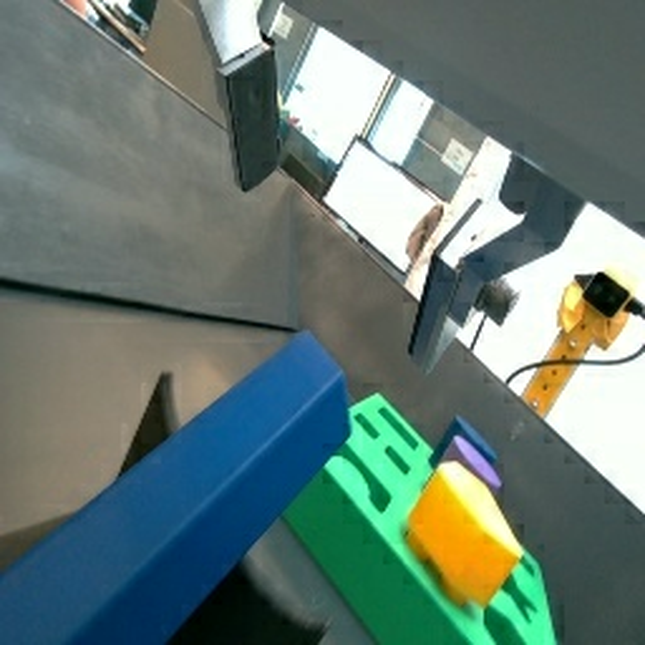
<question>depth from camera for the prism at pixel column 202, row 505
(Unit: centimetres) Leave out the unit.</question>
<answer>13.7</answer>
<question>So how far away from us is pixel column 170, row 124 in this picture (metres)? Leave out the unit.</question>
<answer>0.458</answer>
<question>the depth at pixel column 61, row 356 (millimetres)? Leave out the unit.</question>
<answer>281</answer>
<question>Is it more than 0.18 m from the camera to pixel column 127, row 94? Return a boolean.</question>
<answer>True</answer>
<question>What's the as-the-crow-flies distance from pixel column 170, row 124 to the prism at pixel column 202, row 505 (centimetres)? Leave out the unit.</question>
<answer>41.1</answer>
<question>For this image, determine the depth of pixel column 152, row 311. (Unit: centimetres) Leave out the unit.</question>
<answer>40.7</answer>
